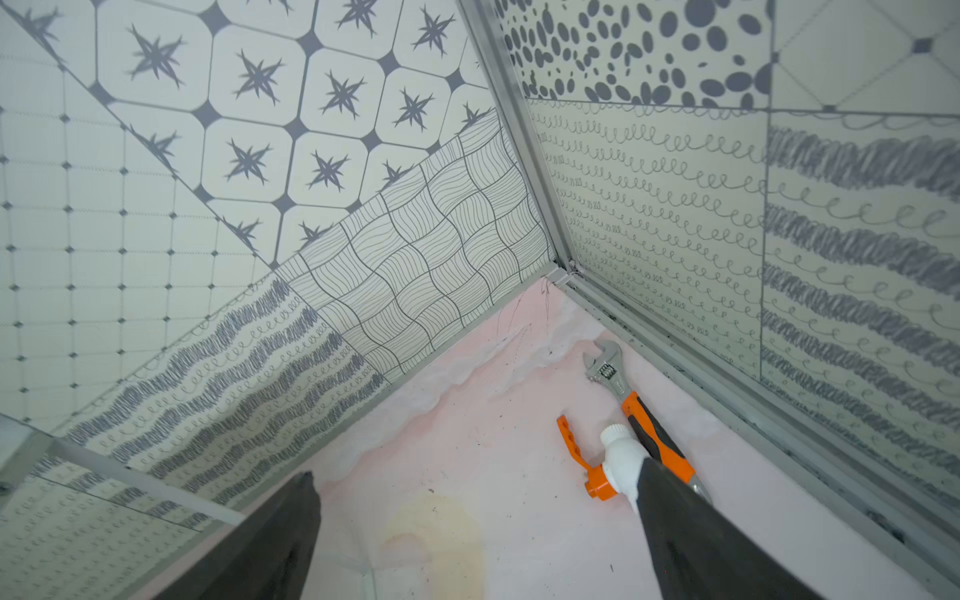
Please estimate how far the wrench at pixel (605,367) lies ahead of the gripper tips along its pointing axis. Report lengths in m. Ignoring sideways offset, the wrench at pixel (605,367) is ahead of the fingertips along the gripper's axis by 0.273 m.
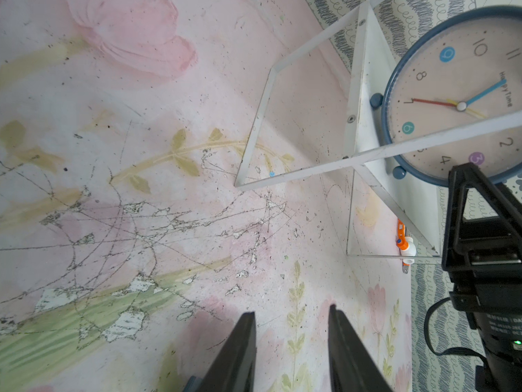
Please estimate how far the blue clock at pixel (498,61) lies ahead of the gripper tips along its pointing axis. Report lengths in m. Ignoring sideways offset, the blue clock at pixel (498,61) is ahead of the fingertips along the gripper's axis by 0.133 m.
